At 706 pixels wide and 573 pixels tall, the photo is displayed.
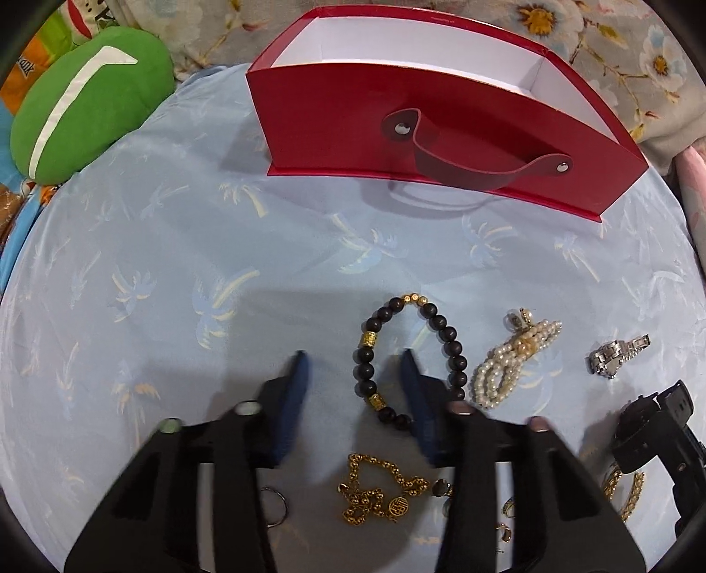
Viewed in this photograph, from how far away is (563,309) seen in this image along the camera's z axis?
14.3cm

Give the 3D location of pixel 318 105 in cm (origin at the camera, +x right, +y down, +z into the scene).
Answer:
(-2.1, -11.1, 13.9)

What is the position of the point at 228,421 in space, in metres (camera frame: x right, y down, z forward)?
(-0.038, 0.041, 0.069)

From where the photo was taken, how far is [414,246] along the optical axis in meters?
0.16

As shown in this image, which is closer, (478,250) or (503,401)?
(503,401)

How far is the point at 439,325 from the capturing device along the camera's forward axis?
0.13 meters

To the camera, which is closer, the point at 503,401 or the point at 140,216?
the point at 503,401

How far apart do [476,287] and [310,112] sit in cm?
14.9

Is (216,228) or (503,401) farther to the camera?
(216,228)

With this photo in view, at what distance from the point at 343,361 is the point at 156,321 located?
0.383ft

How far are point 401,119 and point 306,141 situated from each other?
0.07 m

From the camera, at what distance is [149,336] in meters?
0.13

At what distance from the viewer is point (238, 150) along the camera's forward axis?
21.4 centimetres

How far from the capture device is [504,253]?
0.16m

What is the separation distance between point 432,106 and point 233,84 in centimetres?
31.2

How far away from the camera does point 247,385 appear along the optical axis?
0.12 meters

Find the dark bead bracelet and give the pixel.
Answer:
[451,348]

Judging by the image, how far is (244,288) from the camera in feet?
0.48

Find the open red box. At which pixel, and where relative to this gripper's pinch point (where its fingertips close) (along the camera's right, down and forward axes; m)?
[441,119], offset (0.055, -0.138, 0.009)
